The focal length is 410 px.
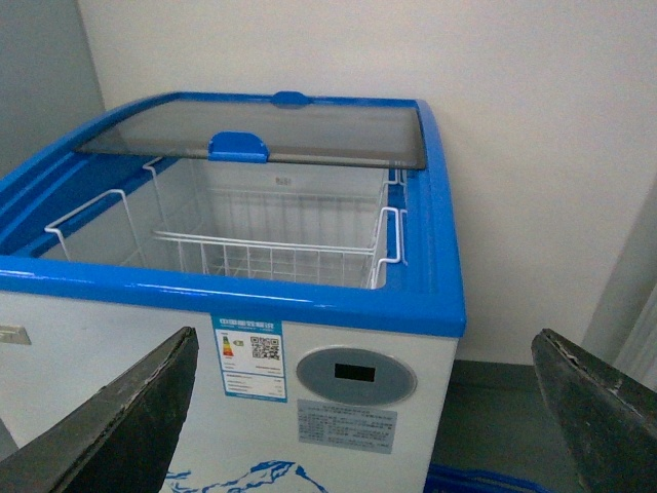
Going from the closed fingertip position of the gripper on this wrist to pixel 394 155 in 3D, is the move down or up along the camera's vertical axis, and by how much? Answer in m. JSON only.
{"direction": "up", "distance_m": 0.149}

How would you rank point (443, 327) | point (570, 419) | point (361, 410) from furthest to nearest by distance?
point (361, 410), point (443, 327), point (570, 419)

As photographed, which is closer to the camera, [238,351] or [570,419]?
[570,419]

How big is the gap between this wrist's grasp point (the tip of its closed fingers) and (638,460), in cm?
5.6

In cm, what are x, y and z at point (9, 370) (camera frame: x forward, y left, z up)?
(45.4, 35.8, -13.3)

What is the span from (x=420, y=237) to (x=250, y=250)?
370 millimetres

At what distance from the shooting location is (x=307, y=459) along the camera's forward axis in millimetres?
452

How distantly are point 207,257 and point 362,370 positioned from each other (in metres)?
0.44

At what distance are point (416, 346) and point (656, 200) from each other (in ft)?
2.53

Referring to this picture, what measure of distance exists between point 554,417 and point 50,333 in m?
0.47

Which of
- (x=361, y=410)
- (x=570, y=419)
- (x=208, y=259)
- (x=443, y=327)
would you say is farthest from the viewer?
(x=208, y=259)

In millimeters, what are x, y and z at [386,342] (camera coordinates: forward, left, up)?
(348, -49, -77)

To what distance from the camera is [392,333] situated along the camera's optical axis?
1.124ft

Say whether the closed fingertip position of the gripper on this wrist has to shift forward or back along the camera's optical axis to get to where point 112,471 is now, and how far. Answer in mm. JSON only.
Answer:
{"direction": "back", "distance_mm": 32}

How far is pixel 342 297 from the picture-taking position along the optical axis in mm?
345

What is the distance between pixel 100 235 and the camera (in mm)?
569

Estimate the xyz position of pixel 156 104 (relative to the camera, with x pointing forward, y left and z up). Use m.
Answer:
(0.768, 0.326, 0.279)

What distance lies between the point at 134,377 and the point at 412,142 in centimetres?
56.4

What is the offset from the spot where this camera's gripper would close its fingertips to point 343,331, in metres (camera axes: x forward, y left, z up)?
(0.249, -0.005, -0.046)

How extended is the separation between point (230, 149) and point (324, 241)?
0.42m

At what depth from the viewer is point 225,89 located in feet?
2.78

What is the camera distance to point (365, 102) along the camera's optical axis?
79.9cm

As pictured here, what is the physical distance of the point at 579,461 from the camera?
8.5 centimetres

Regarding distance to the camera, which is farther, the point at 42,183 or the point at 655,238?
the point at 655,238

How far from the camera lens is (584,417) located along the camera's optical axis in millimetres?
82

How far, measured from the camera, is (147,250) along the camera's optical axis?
0.67 m
